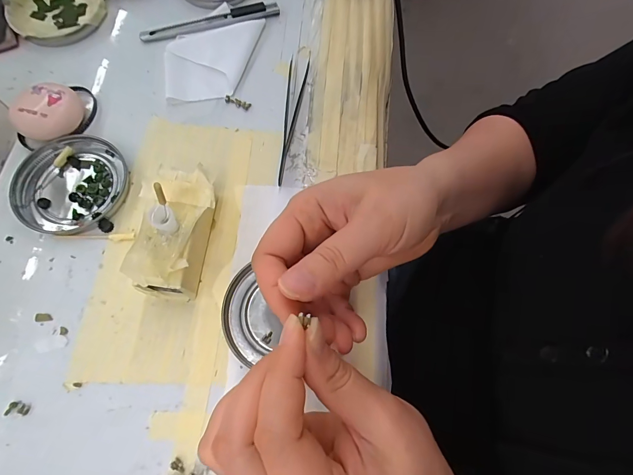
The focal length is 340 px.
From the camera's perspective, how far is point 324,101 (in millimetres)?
287

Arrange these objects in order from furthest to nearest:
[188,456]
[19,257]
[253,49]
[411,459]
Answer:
[253,49]
[19,257]
[188,456]
[411,459]

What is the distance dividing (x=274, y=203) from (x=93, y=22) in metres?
0.241

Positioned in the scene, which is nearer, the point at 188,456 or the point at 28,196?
the point at 188,456

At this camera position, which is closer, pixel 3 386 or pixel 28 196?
pixel 3 386

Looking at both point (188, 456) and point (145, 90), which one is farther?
point (145, 90)

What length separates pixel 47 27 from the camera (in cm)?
30.8

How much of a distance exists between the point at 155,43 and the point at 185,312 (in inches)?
9.51

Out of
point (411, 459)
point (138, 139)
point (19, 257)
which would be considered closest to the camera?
point (411, 459)

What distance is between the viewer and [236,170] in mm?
266

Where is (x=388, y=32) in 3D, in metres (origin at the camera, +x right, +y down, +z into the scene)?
(0.070, -0.197, 0.328)

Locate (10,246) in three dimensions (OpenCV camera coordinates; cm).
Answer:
(-21.6, 0.7, 24.1)

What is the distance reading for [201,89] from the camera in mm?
289

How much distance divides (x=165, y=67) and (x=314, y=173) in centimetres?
16.3

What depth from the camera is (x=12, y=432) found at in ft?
0.667

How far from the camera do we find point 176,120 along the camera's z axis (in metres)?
0.280

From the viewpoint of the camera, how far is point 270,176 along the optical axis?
0.264 m

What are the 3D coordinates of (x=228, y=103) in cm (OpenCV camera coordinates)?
(-7.4, -11.2, 28.6)

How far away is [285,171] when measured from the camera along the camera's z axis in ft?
0.880

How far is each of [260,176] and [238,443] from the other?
0.185 meters

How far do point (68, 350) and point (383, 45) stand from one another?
350 millimetres

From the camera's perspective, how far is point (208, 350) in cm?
22.3

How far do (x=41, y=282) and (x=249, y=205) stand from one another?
0.151 metres
